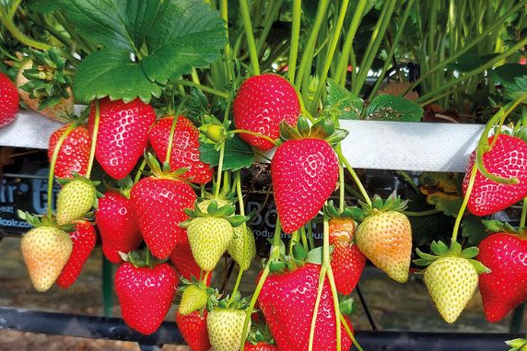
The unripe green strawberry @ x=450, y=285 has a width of 3 cm.
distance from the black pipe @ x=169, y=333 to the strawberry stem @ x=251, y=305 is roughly 15 cm
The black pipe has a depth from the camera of 60 cm.
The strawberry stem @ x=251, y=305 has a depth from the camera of 46 cm.
